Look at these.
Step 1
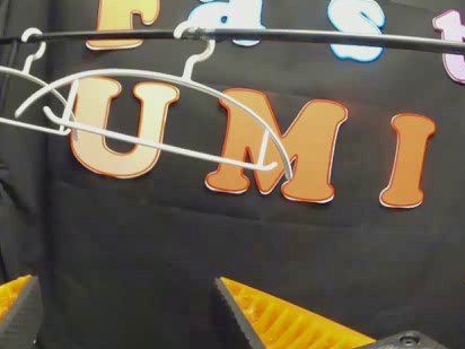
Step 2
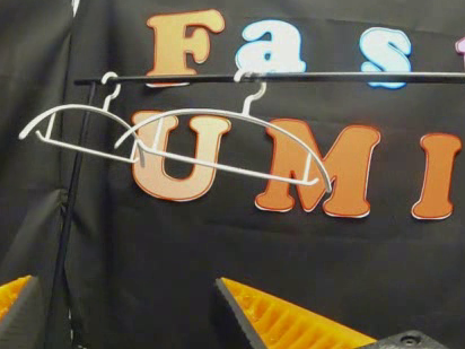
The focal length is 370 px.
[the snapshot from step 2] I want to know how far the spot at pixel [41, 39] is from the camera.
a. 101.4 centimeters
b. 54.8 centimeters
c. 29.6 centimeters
a.
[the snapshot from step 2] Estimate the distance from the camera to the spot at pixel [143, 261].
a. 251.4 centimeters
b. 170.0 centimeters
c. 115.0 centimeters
c.
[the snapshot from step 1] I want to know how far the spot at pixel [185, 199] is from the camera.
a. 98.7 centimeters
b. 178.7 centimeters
a.
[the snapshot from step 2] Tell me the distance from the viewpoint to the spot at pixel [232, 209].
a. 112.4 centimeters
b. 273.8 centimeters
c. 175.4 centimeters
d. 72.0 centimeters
a.
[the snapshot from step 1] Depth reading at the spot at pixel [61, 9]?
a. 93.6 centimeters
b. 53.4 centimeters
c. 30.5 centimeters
a.
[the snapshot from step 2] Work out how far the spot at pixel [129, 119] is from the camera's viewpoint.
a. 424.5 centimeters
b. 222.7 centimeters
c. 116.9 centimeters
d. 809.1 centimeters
c.
